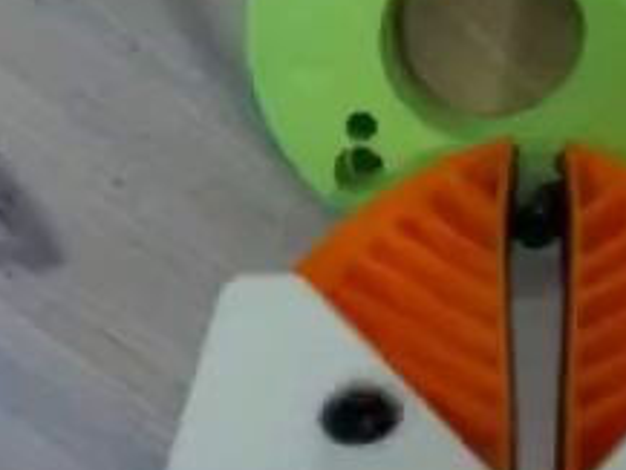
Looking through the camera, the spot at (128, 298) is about 9.6 inches away.
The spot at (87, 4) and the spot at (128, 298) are 2.5 inches apart.
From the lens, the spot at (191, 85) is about 8.9 inches away.
